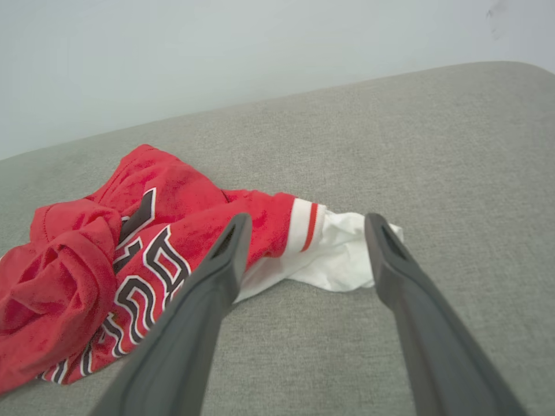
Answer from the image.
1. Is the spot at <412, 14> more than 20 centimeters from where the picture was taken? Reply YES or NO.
YES
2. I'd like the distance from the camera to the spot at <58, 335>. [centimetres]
17.9 centimeters
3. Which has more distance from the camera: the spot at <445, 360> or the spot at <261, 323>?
the spot at <261, 323>
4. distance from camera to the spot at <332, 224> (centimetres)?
15.8 centimeters
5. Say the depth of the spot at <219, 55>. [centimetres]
56.9 centimeters
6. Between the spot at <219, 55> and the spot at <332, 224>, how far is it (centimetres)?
53.7 centimeters
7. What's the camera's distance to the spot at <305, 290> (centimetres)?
19.7 centimeters
